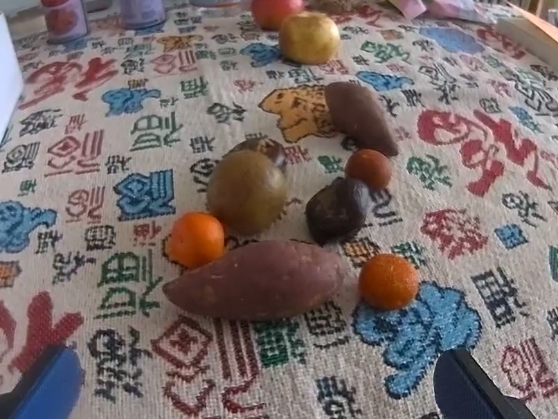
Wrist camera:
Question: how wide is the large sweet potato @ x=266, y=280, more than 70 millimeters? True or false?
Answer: false

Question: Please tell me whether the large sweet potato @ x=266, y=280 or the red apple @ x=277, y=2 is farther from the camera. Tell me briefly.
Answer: Probably the red apple.

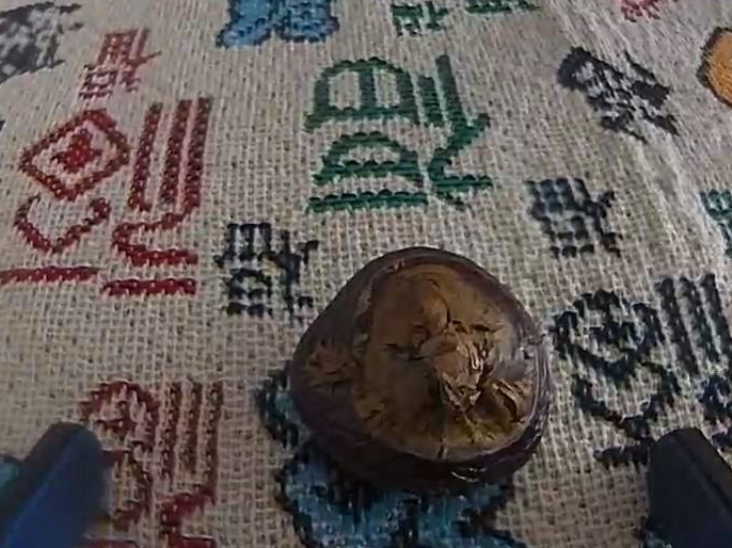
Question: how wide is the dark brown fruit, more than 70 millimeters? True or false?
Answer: false

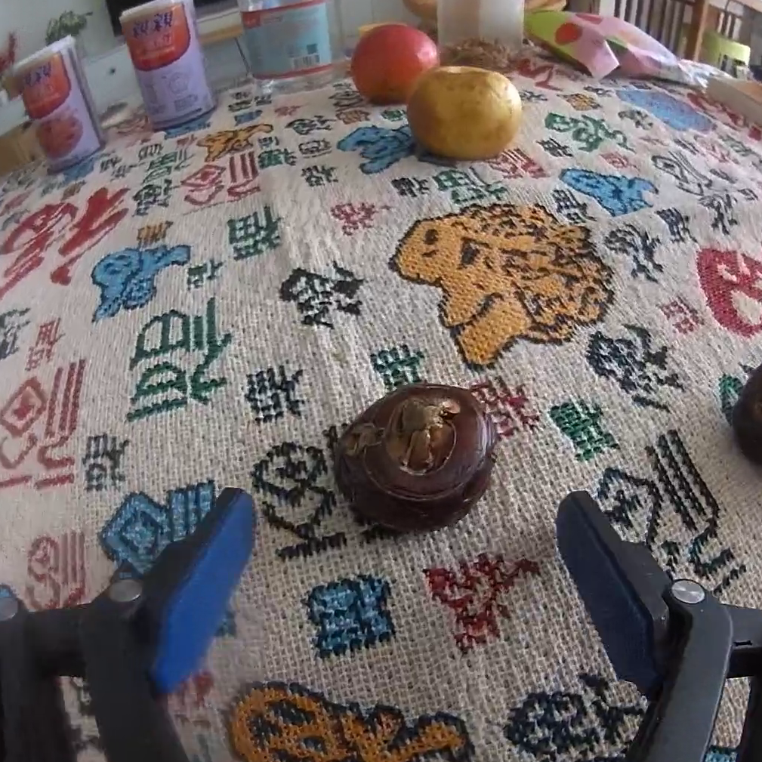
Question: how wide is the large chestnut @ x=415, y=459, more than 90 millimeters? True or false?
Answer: false

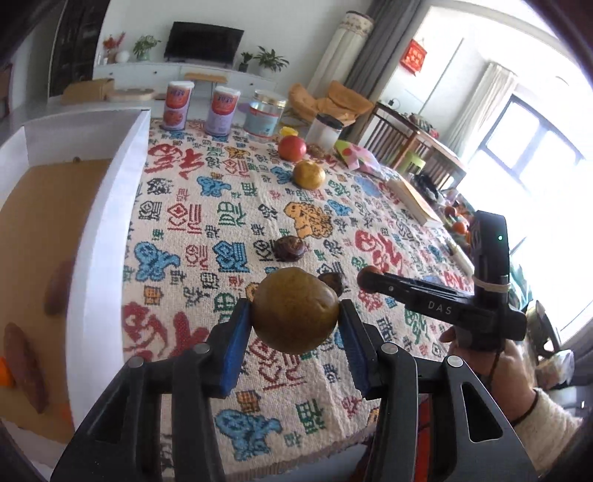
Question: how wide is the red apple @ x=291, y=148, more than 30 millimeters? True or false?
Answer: true

